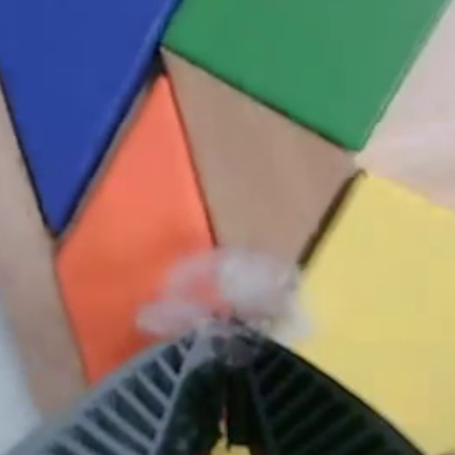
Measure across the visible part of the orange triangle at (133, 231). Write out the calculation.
Physical span ≈ 1.7 cm
Opposite edges: (84, 202), (181, 259)
Apparent span = √((181 - 84)² + (259 - 202)²) = 113 px
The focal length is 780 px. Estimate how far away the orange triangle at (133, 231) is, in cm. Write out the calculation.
Distance from the camera = focal length × physical span / apparent span = 780 × 1.7 / 113 = 11.7 cm
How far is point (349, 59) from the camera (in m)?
0.114
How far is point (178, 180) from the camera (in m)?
0.117
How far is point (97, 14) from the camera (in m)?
0.114
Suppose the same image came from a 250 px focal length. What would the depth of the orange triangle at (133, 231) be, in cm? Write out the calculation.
Distance from the camera = focal length × physical span / apparent span = 250 × 1.7 / 113 = 3.8 cm
